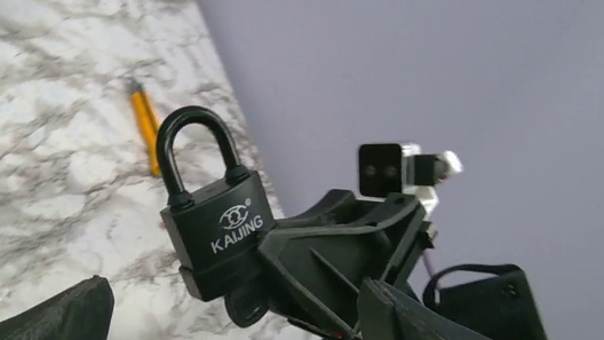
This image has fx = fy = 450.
What is the distance between the camera and the black padlock?
A: 21.1 cm
B: 13.3 cm

A

How long is the black padlock from one end to the other?
A: 1.1 cm
B: 4.5 cm
C: 2.2 cm
D: 8.9 cm

D

Set the gripper width for the black padlock: how wide is it?
A: 2.7 cm
B: 5.3 cm

B

